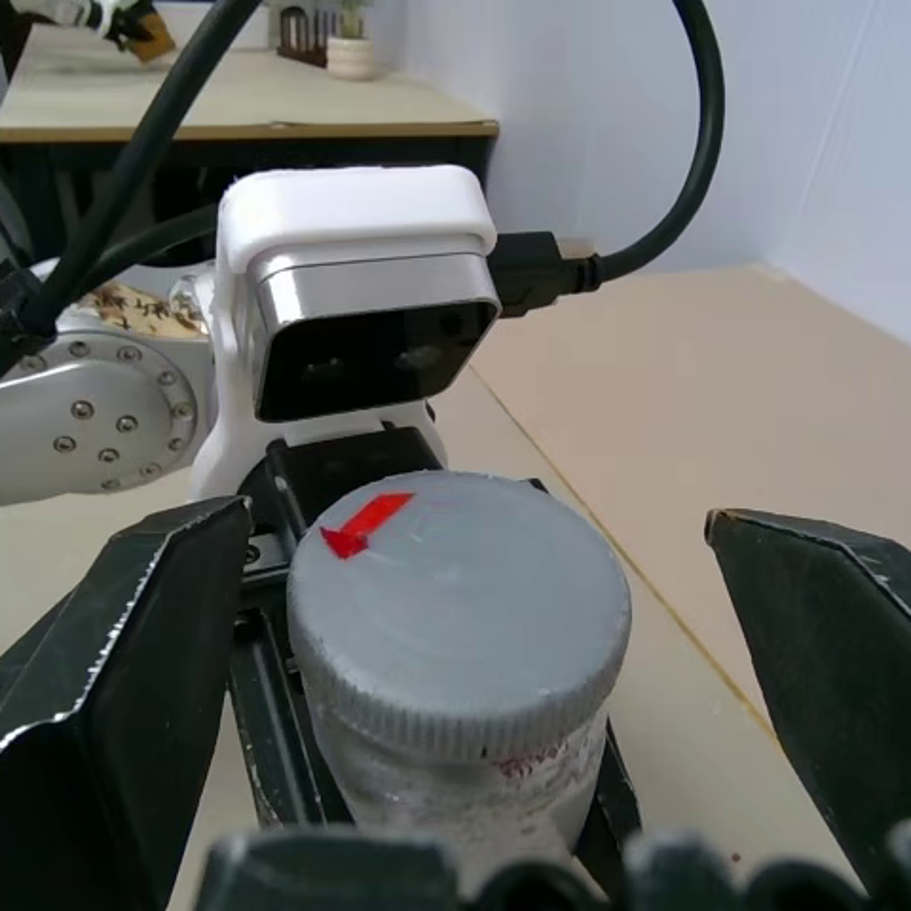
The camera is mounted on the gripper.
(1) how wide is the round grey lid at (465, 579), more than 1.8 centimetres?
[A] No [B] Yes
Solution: [B]
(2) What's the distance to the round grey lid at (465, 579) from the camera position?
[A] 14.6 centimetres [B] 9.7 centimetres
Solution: [B]
